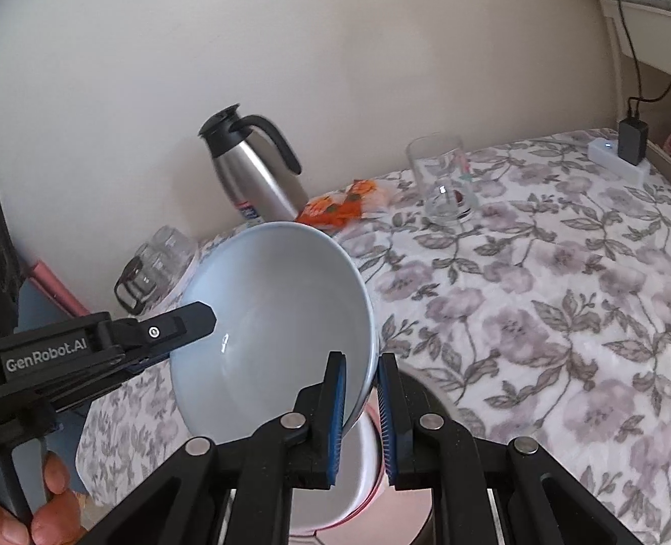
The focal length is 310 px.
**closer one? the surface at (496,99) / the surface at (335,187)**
the surface at (496,99)

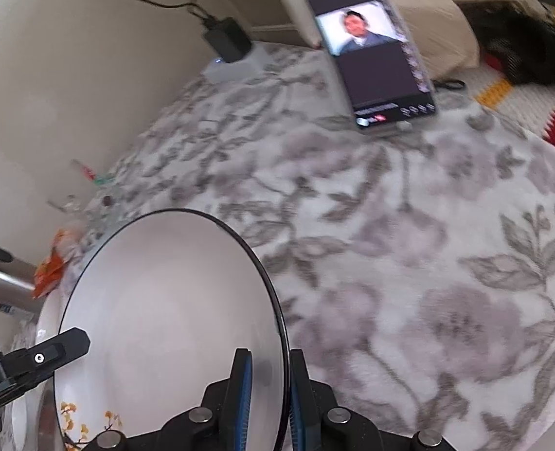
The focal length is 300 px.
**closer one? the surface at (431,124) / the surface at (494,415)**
the surface at (494,415)

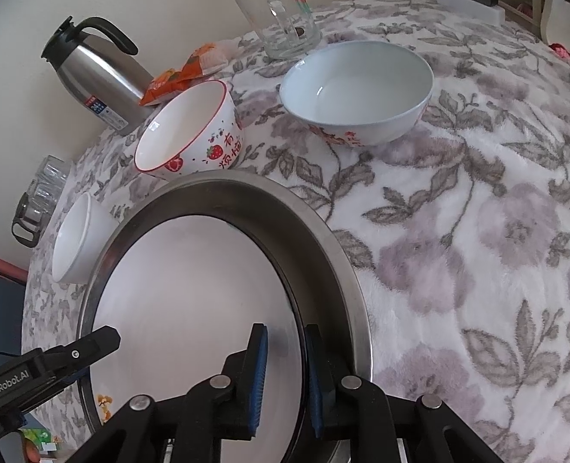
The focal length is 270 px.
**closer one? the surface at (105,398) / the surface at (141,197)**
the surface at (105,398)

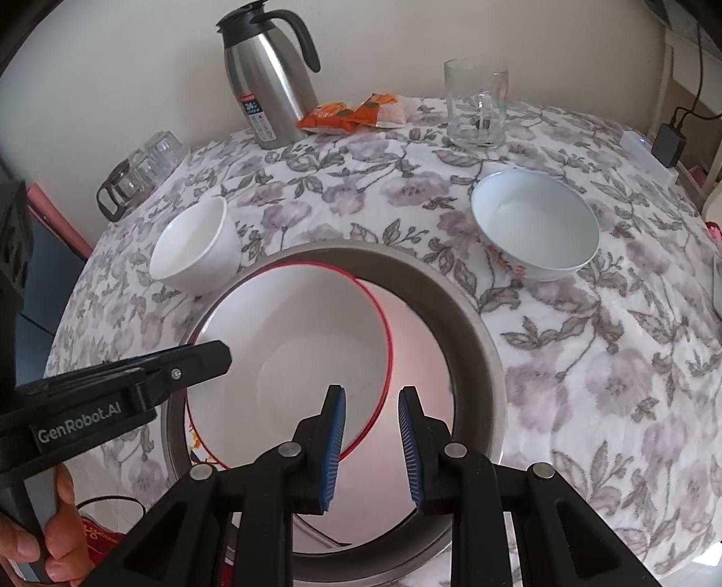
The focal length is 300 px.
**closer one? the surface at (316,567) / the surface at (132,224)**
the surface at (316,567)

